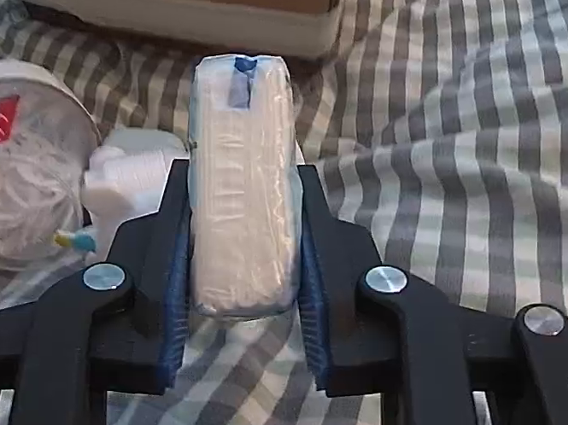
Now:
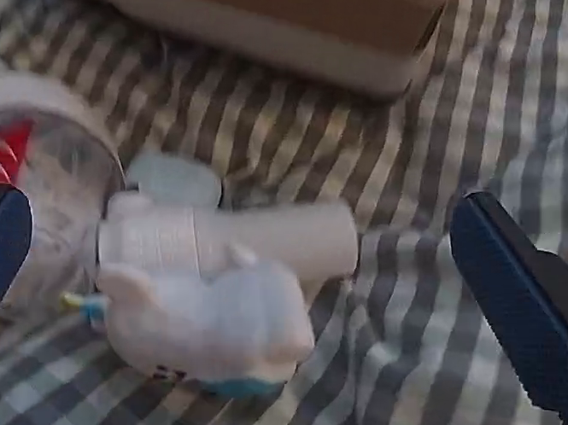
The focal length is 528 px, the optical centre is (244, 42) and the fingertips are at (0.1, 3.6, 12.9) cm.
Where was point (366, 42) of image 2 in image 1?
[289, 9]
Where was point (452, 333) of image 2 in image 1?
[396, 215]
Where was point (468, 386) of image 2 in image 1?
[416, 247]
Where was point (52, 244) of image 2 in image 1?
[44, 191]
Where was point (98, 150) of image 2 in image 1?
[76, 115]
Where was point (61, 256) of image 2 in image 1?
[53, 200]
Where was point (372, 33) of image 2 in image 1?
[293, 0]
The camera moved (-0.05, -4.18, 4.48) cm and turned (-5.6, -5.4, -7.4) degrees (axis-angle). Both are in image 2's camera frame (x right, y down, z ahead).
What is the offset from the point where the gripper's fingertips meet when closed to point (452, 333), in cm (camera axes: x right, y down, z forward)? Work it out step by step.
Match in image 1: (396, 215)
Lens distortion: too large to triangulate
Depth ~ 14.9 cm
Right of the camera ~ 7.1 cm
Down from the camera ~ 9.9 cm
From the fingertips = (right, down, depth) - fingertips = (7.1, 9.9, 14.9) - (0.1, 3.6, 12.9) = (7.0, 6.3, 2.0) cm
Between the fingers? no
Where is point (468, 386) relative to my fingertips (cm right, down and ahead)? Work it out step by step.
Match in image 1: (416, 247)
Lens distortion: too large to triangulate
Depth ~ 12.7 cm
Right of the camera ~ 7.0 cm
Down from the camera ~ 10.7 cm
From the fingertips = (right, down, depth) - fingertips = (7.0, 10.7, 12.7) - (0.1, 3.6, 12.9) = (6.9, 7.1, -0.2) cm
Between the fingers? no
